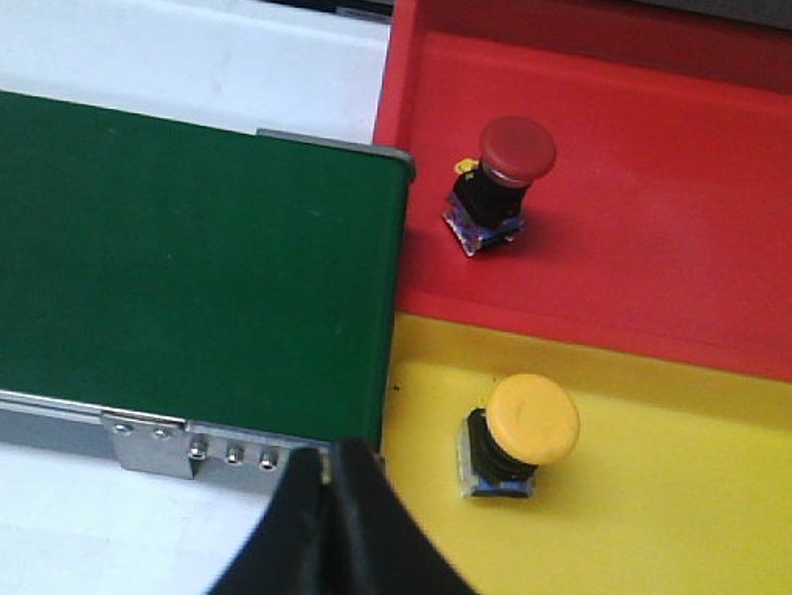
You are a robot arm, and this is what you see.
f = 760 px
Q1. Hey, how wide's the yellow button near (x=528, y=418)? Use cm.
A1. Approximately 3.6 cm.

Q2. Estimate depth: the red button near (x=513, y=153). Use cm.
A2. Approximately 37.0 cm.

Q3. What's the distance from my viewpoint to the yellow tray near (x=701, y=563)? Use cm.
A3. Approximately 35.7 cm.

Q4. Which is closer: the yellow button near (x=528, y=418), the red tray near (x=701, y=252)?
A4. The yellow button.

